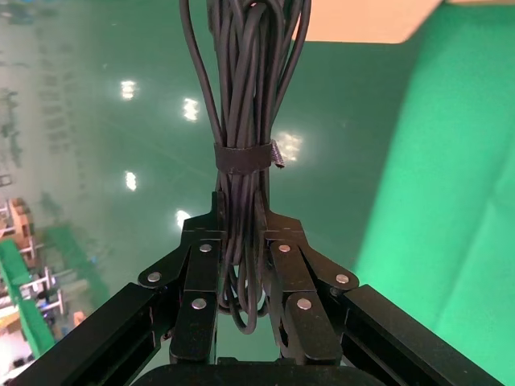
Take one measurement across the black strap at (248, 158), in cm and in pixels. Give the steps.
True span ≈ 2.3 cm
Opposite edges: (216, 159), (271, 158)
Apparent span = √((271 - 216)² + (159 - 158)²) = 55 px
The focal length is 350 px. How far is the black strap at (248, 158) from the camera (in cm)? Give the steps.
Distance from the camera = focal length × true span / apparent span = 350 × 2.3 / 55 = 14.6 cm
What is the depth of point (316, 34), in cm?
39.6
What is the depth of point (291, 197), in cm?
55.6
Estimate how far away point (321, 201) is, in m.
0.515
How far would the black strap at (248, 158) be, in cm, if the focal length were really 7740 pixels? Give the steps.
Distance from the camera = focal length × true span / apparent span = 7740 × 2.3 / 55 = 323.7 cm
